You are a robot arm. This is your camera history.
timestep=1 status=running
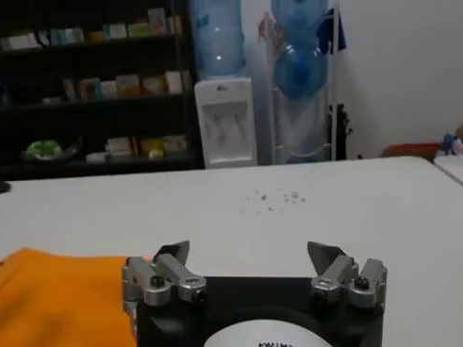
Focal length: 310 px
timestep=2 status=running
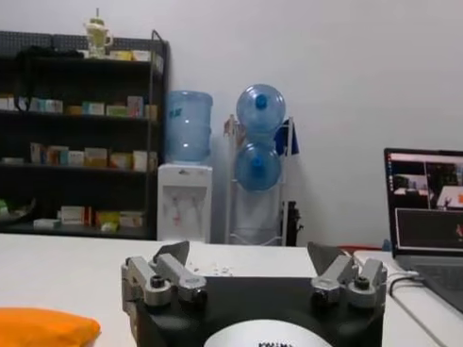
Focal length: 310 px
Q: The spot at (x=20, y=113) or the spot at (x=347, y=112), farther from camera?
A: I think the spot at (x=347, y=112).
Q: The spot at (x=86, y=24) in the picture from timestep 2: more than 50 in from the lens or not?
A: Yes
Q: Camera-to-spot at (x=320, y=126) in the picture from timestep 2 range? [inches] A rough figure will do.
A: Depth: 81 in.
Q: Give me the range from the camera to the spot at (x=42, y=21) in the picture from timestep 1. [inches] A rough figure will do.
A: Looks like 66 in.
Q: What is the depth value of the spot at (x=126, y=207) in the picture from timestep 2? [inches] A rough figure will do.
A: I'd say 82 in.
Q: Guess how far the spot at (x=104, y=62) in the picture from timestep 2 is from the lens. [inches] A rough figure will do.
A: The depth is 69 in.
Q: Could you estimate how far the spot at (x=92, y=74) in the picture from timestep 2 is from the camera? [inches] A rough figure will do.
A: That's 79 in.
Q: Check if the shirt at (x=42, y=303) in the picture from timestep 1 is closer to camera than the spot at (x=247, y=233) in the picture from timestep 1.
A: Yes
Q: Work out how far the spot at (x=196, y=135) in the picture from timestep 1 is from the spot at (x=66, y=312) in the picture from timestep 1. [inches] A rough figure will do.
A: Somewhere around 67 in.
